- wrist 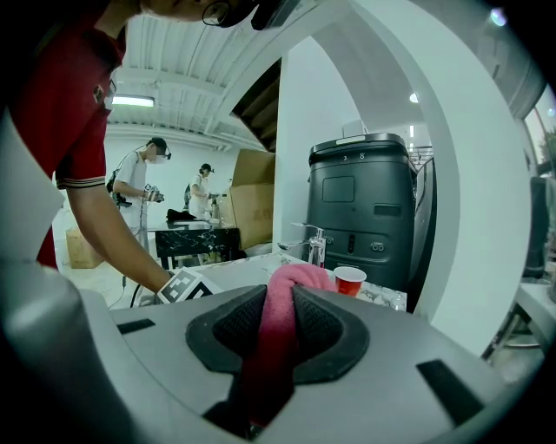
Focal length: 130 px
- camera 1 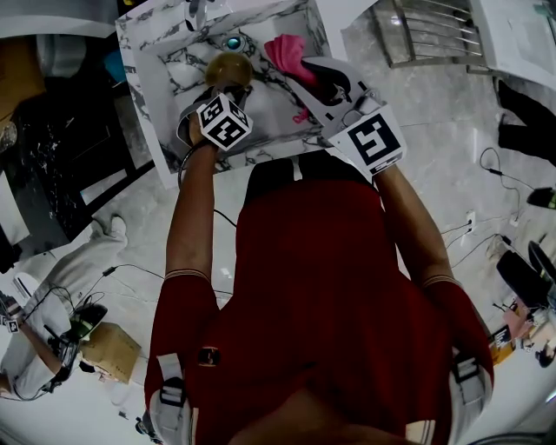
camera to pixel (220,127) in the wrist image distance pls 233cm
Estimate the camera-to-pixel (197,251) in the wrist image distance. 71cm
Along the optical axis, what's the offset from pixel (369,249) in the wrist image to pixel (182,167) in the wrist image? 214cm
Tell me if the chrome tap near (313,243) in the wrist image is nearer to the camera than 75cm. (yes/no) yes
